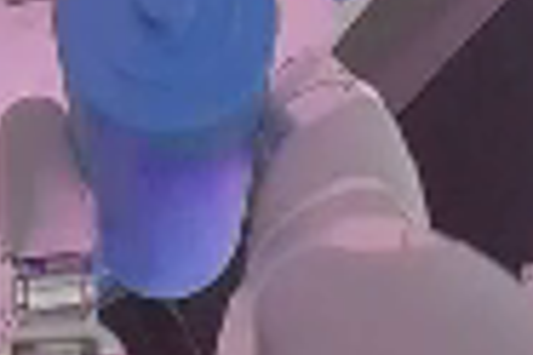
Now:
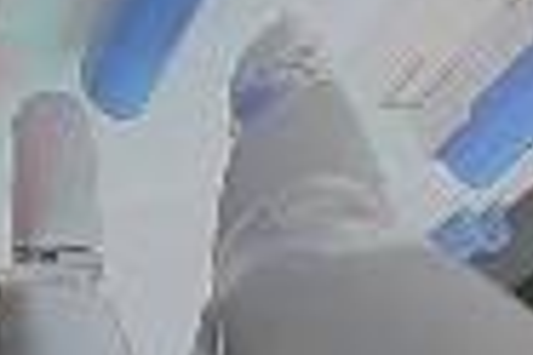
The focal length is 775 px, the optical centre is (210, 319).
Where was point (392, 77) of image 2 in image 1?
out of view
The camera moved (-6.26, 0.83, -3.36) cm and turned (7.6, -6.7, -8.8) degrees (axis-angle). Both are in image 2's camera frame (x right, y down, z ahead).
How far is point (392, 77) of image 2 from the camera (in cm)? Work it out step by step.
Same point in image 1: out of view, so can't triangulate
Depth ~ 19.8 cm
